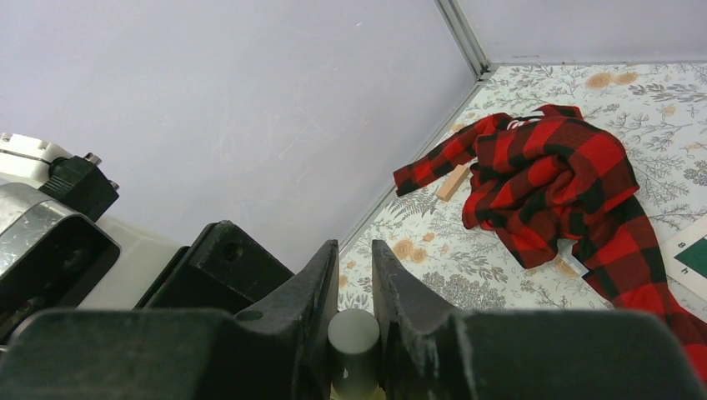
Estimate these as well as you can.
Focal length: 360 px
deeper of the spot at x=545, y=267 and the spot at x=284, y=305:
The spot at x=545, y=267
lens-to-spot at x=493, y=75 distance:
815 millimetres
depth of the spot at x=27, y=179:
112 millimetres
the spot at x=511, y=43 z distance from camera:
771 millimetres
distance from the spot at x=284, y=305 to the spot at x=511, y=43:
856 millimetres
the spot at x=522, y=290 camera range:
488 millimetres
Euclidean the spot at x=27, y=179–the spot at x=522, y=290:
515 millimetres
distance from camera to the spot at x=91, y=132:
557 millimetres
